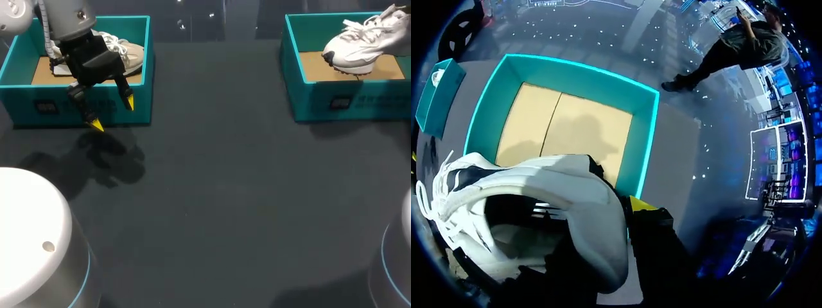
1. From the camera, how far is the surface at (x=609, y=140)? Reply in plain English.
Estimated at 0.357m.
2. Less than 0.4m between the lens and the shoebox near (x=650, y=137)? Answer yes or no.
yes
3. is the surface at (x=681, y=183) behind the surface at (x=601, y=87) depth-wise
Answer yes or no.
yes
